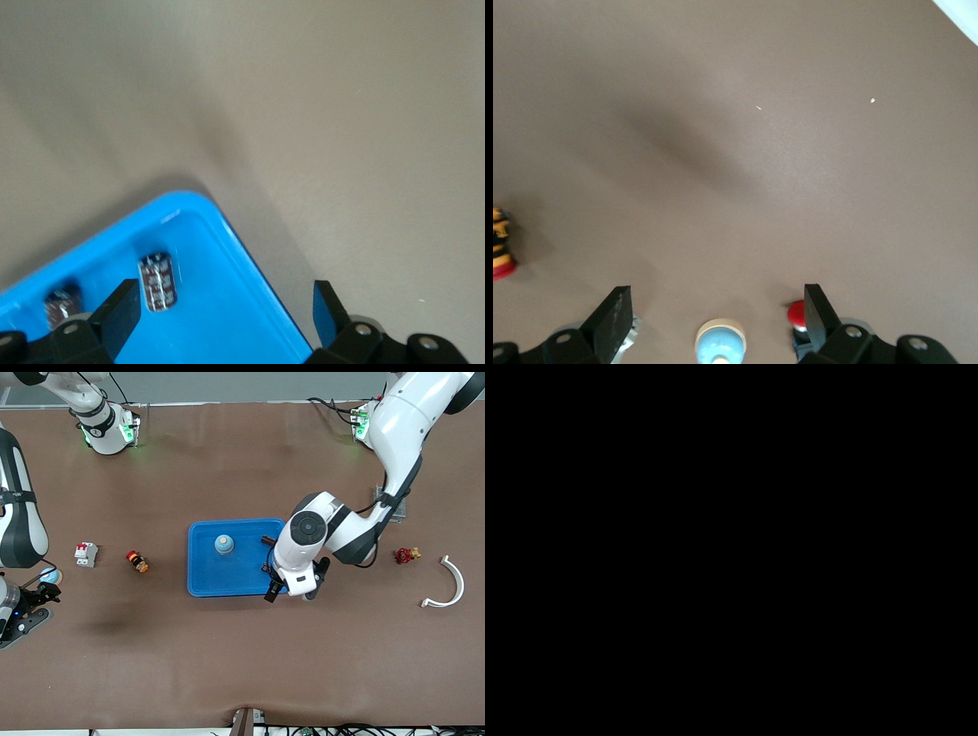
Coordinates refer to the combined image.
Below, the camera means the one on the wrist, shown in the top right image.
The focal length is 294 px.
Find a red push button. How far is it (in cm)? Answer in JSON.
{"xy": [795, 312], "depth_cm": 35.4}
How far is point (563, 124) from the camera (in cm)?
31.5
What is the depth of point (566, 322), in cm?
36.3
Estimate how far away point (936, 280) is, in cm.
37.3
